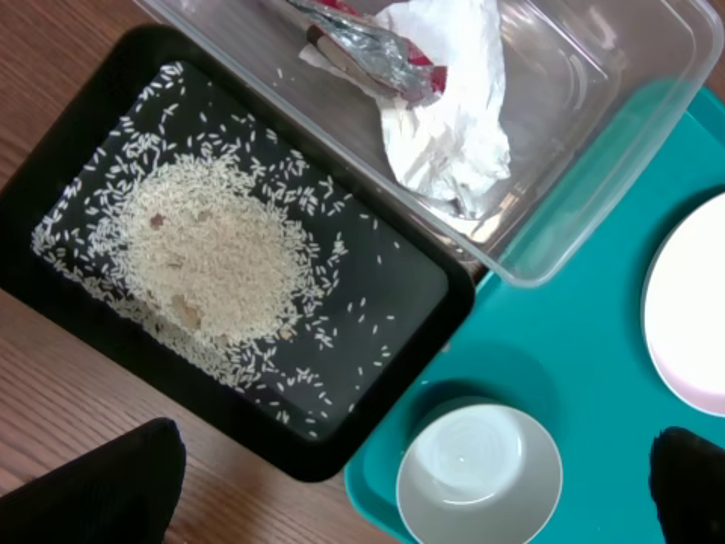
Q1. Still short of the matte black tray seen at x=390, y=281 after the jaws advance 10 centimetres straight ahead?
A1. yes

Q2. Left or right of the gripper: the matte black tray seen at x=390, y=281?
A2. left

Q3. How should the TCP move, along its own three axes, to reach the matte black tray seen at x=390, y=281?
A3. 2.2 centimetres to the left / 9.3 centimetres down / 25.2 centimetres forward

